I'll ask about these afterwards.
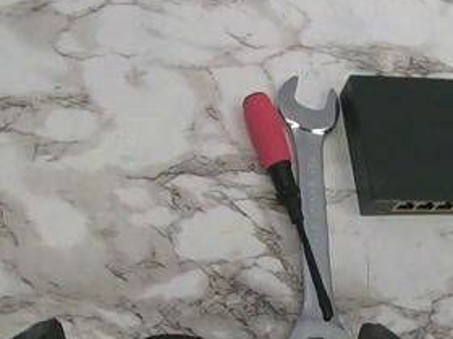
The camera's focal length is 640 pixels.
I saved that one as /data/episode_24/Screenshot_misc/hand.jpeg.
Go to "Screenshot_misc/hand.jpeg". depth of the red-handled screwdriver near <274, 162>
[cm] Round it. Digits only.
43
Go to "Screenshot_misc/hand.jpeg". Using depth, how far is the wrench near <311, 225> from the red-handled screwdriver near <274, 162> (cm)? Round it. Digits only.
5
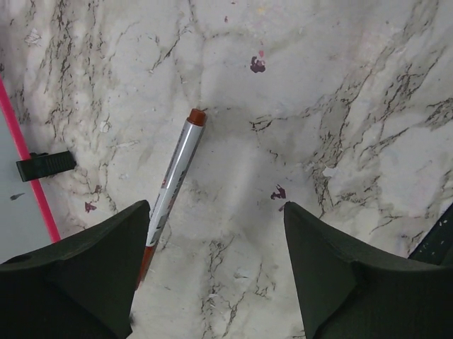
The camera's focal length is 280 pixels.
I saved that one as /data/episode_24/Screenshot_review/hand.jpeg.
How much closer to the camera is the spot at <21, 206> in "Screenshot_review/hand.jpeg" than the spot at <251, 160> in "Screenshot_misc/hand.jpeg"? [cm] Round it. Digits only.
27
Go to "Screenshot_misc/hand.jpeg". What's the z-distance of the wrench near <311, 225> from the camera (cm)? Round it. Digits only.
42
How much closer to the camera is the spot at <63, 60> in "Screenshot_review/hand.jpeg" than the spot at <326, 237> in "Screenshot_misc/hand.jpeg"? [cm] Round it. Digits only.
24
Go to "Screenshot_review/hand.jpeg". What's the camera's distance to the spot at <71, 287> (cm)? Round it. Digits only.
8
